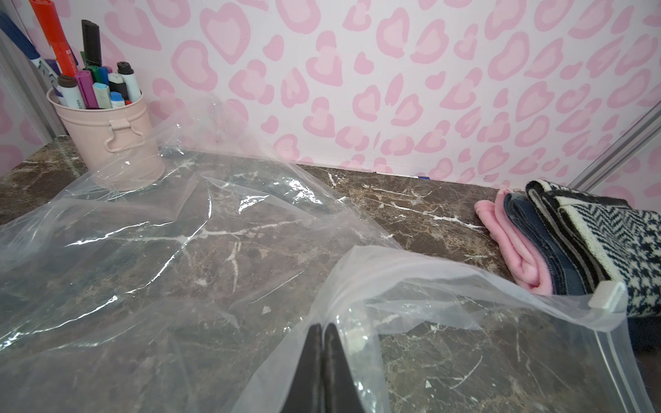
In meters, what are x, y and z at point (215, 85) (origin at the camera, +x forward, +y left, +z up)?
(0.402, 0.187, 0.196)

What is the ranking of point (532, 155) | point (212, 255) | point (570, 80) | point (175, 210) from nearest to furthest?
point (212, 255) < point (175, 210) < point (570, 80) < point (532, 155)

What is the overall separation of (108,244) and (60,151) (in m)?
0.224

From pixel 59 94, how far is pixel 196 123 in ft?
0.624

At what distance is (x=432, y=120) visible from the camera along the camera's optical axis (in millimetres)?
481

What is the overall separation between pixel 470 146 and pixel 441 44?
0.229m

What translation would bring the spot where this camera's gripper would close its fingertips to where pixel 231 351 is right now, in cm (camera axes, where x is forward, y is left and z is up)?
(13.6, 9.1, -8.6)

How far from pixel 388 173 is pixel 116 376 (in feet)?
1.646

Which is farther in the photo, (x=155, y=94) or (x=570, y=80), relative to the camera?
(x=570, y=80)

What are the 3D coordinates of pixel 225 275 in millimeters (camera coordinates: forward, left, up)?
(284, 120, -80)

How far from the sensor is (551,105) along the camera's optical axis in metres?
0.484

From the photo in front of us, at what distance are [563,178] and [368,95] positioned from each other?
603 mm

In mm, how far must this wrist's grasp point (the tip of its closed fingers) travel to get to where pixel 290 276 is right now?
210

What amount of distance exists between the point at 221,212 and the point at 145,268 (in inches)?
4.40

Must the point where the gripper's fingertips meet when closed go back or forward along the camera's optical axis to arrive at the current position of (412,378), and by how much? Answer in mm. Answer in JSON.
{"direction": "forward", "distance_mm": 153}

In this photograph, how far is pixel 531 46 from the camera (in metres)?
0.409

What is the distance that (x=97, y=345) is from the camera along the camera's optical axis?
213 mm

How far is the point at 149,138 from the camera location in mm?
331

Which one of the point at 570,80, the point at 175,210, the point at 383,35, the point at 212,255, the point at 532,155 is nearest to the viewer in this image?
the point at 212,255

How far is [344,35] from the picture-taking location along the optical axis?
375 millimetres

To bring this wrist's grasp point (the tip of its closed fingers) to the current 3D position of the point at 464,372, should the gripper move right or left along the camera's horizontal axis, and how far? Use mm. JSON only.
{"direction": "right", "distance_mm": 161}

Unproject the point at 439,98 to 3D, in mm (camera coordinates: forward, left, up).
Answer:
(454, -229, 198)

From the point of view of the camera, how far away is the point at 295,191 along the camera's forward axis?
1.359 feet

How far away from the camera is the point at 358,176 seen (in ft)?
1.610

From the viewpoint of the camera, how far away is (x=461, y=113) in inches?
18.83

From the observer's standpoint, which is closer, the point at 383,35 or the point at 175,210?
the point at 175,210

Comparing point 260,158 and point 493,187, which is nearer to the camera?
point 260,158
